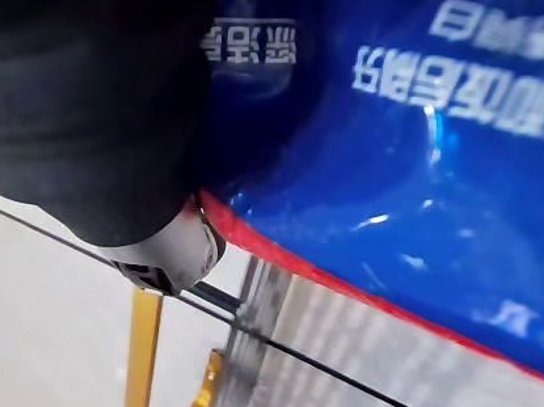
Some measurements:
Say the depth of pixel (119, 46).
Answer:
~47 mm
Give the depth of pixel (329, 73) relative to the camera.
Answer:
~63 mm
Tell me the distance from the camera to pixel (148, 81).
Answer:
~53 mm
Give me the range from the camera to pixel (454, 63).
Answer:
~56 mm
Which one is farther, camera-wise: pixel (174, 282) or pixel (241, 46)?
Answer:
pixel (174, 282)
If I drew a straight line from pixel (148, 81) to pixel (241, 46), how long would it be?
Answer:
~18 mm
depth from camera for pixel (219, 75)
Answer:
~66 mm
